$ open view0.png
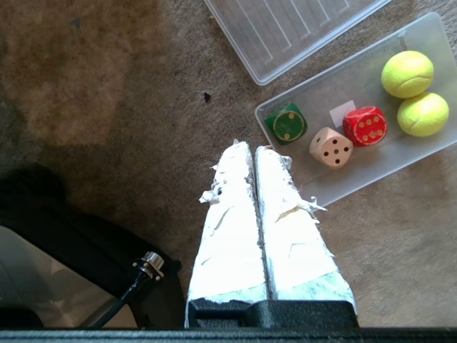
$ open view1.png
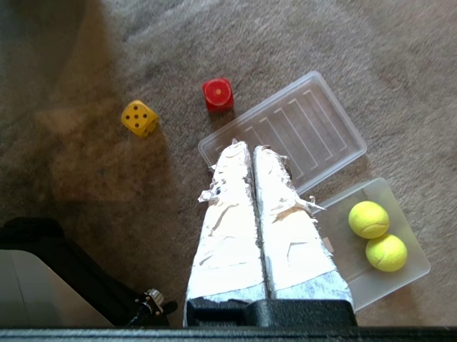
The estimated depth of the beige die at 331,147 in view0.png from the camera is 45.5 cm.
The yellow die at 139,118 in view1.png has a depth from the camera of 53.8 cm.
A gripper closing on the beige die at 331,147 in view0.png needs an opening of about 6.1 cm.
